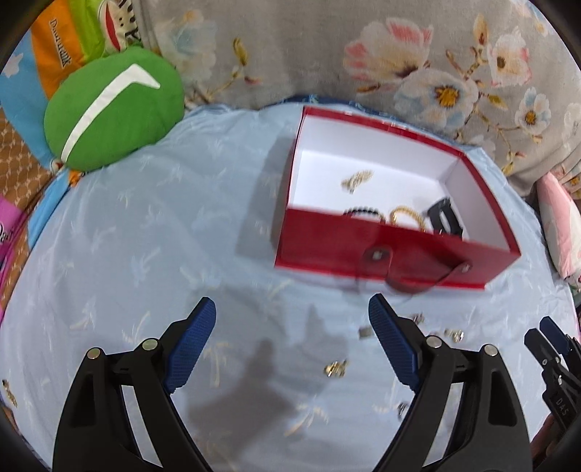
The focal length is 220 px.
pixel of the red box ... 396,251
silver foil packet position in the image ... No silver foil packet in this image
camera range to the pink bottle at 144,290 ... No pink bottle in this image
point 336,382 range from camera ... 17 centimeters
estimated depth of point 121,234 ... 25 centimeters
pixel of the blue bedspread ... 145,218
